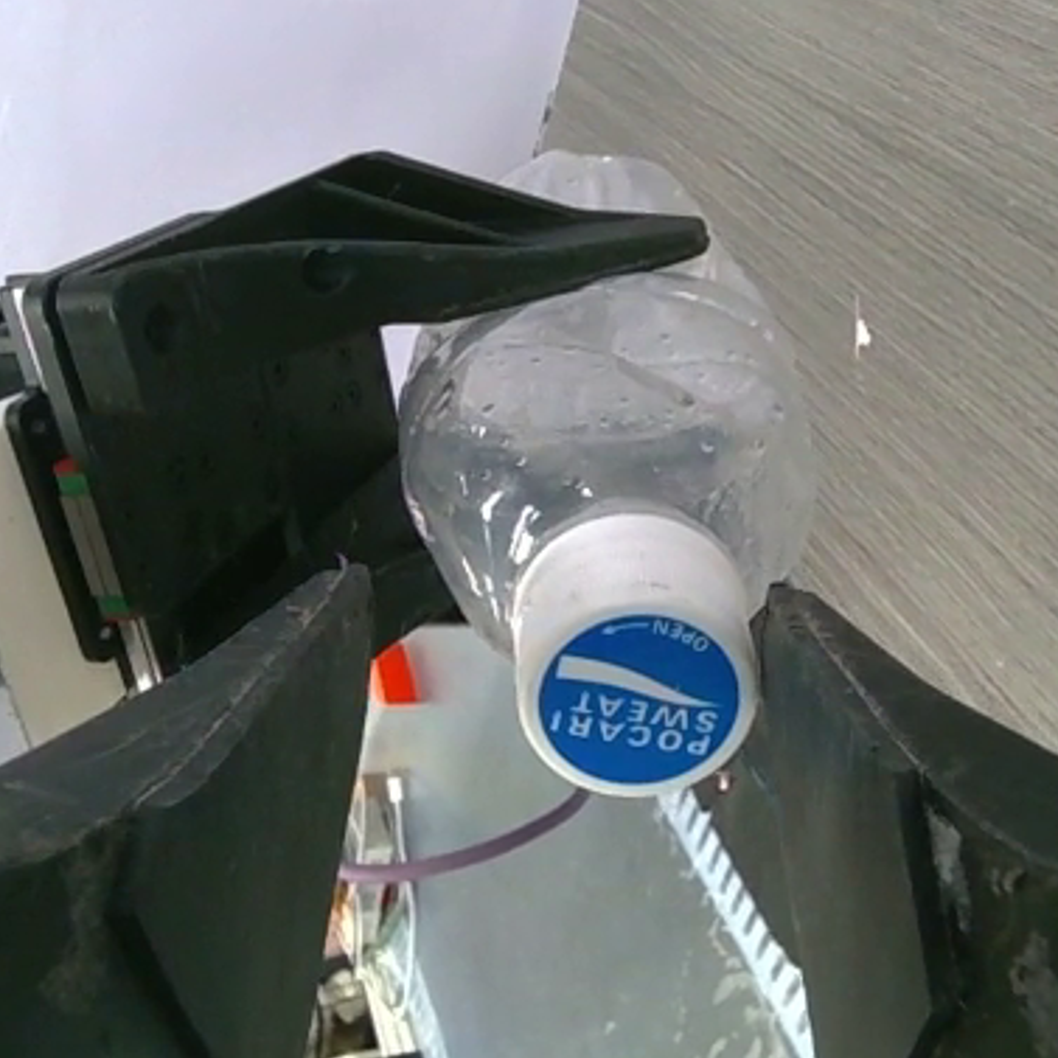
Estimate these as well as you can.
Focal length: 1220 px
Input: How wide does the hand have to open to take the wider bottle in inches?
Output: ~2.4in
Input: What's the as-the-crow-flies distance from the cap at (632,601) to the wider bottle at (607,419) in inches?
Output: ~1.9in
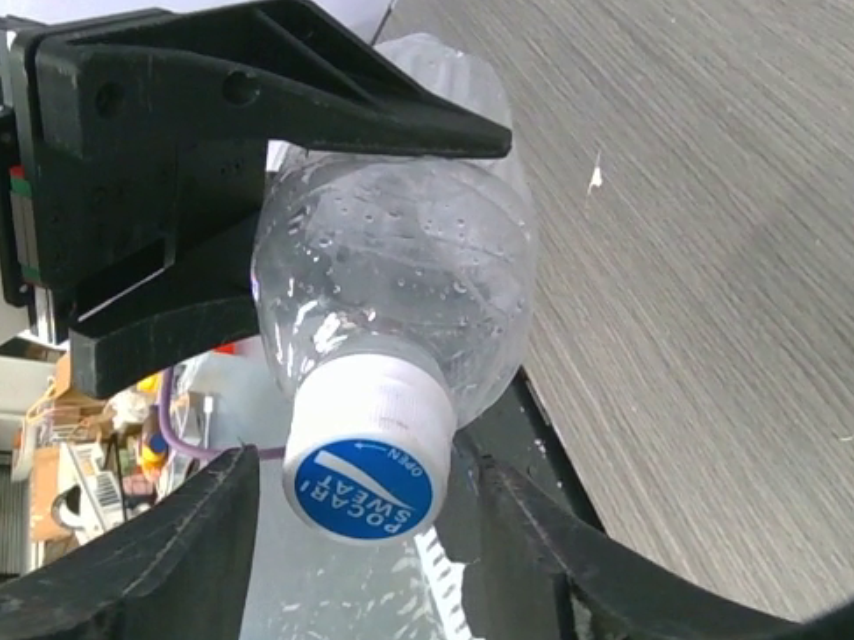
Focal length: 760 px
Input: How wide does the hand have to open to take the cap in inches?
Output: ~1.1in
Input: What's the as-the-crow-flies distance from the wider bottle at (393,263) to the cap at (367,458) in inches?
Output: ~1.9in
